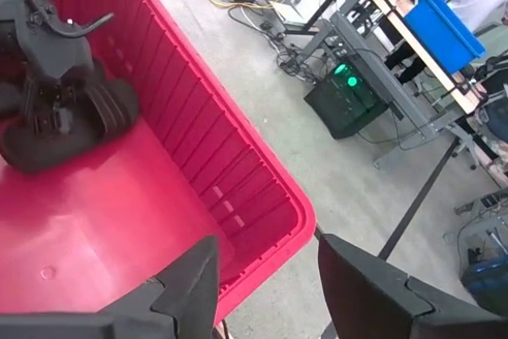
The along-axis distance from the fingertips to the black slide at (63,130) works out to 34.7 cm.
